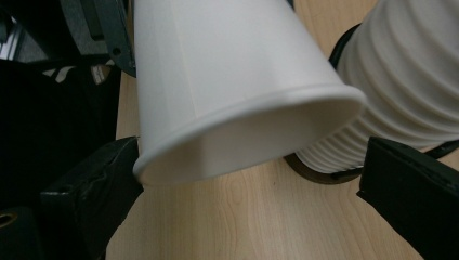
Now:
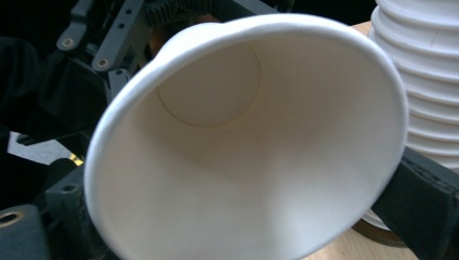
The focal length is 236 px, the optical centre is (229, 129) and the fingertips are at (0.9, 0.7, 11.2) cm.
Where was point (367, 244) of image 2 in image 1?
[295, 178]
